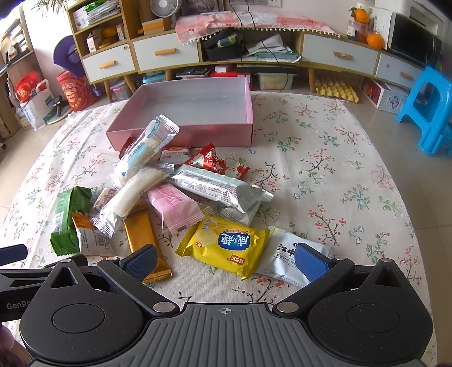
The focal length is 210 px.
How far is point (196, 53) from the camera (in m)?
0.929
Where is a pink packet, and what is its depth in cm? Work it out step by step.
Location: (179, 212)
Opposite edges: (160, 215), (188, 196)
Size in pixels = √((188 − 160)² + (215 − 196)²) = 34 px
Real size ≈ 3.6 cm
Depth = focal length × real size / size in pixels = 210 × 3.6 / 34 = 22.2 cm
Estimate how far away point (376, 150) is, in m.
0.315
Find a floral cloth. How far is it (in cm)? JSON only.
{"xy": [311, 154], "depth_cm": 31.9}
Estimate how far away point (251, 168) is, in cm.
30.7
